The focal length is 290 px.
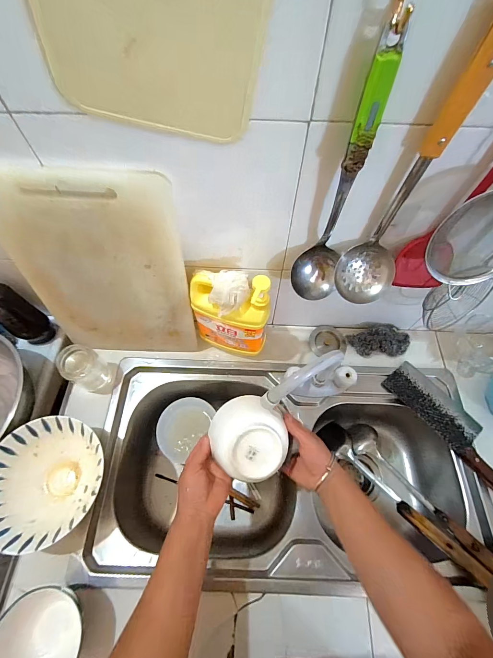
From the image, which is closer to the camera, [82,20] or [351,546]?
[82,20]

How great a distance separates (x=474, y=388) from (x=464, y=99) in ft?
1.881

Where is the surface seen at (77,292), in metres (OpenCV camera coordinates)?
(-0.315, -0.068, 0.549)

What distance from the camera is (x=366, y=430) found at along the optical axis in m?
0.696

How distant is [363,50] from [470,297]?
0.455 metres

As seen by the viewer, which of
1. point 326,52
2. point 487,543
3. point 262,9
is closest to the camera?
point 262,9

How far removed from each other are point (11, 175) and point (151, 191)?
0.190 meters

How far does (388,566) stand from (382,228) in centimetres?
43.6

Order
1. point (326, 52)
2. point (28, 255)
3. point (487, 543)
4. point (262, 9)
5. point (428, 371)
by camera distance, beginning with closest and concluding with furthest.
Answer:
point (262, 9) < point (326, 52) < point (28, 255) < point (487, 543) < point (428, 371)

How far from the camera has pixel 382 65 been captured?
0.825 ft

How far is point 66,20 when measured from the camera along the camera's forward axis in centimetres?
25.0

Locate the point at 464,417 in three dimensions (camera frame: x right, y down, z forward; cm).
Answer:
(44.4, 18.0, 59.9)

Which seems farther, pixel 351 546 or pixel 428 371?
pixel 428 371

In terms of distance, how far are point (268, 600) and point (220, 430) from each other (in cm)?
47.1

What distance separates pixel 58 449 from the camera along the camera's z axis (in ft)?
1.857

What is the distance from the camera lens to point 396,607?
33.4 centimetres

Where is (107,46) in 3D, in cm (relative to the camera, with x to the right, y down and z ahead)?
(-12.4, -25.3, 26.3)

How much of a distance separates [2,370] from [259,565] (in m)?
0.639

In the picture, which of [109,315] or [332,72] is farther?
[109,315]

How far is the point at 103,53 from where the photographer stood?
0.268m

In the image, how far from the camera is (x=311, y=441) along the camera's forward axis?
1.521 feet

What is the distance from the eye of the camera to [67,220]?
1.386ft

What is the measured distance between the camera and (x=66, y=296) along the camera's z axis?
1.812 ft
